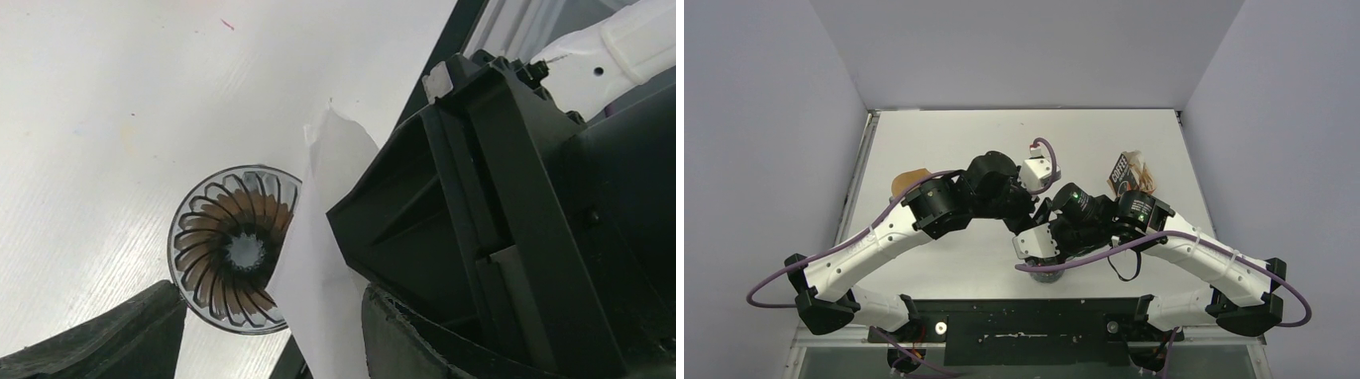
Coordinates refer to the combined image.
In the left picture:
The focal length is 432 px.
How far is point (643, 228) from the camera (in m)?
0.080
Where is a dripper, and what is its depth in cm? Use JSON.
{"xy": [235, 247], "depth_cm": 34.8}
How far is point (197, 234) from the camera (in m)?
0.293
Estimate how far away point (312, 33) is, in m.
0.467
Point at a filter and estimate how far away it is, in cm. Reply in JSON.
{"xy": [320, 286], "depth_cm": 16.8}
